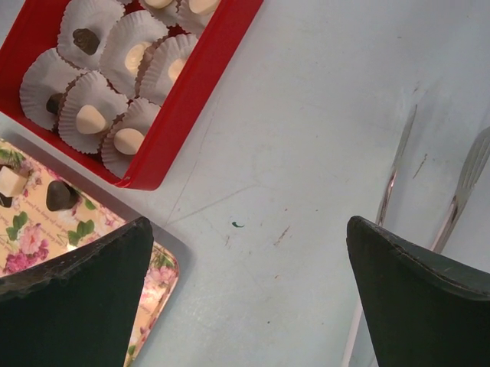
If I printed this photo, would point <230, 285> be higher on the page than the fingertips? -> No.
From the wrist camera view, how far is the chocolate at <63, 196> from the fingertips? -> About 28.4 centimeters straight-line.
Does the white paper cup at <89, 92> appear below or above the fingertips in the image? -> The white paper cup at <89, 92> appears above the fingertips in the image.
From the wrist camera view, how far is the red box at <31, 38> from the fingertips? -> About 35.8 centimeters straight-line.
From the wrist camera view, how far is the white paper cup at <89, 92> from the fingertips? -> About 29.7 centimeters straight-line.
